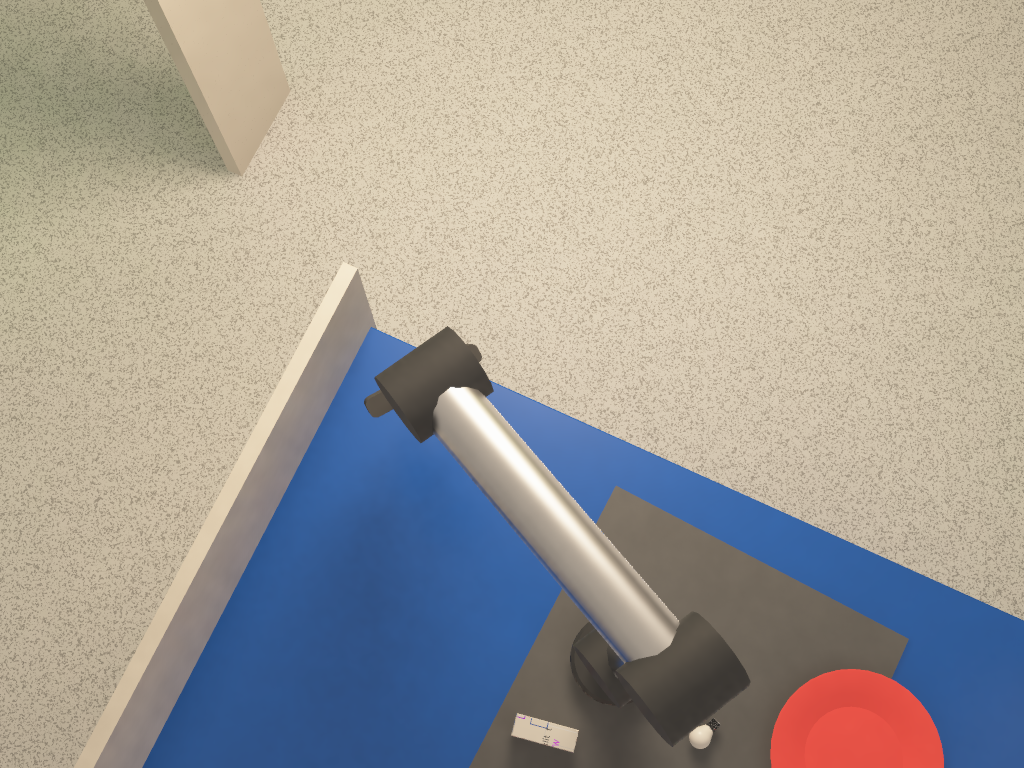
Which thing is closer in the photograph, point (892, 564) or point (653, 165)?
point (892, 564)

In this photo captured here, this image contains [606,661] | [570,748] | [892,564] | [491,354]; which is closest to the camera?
[606,661]

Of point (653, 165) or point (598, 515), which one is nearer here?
point (598, 515)

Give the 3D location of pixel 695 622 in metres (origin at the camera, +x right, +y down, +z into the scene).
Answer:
(0.176, 0.229, 1.192)

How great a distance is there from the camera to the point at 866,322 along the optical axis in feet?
7.994

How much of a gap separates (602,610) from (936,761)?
641 mm

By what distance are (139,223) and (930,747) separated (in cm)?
174.5

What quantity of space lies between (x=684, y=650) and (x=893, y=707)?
568 millimetres

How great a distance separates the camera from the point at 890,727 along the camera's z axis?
5.266 ft

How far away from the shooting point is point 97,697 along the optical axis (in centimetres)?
224.0

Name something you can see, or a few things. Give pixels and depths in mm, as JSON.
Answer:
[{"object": "box", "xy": [545, 732], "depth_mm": 1530}]

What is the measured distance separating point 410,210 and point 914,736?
1.400m

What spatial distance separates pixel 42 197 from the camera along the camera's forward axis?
2494 millimetres

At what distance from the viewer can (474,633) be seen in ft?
5.378

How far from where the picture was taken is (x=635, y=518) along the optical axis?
66.06 inches

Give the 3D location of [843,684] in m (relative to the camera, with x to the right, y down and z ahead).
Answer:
(0.429, 0.389, 1.609)

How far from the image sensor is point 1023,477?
7.736 feet

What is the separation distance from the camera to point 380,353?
173.9cm
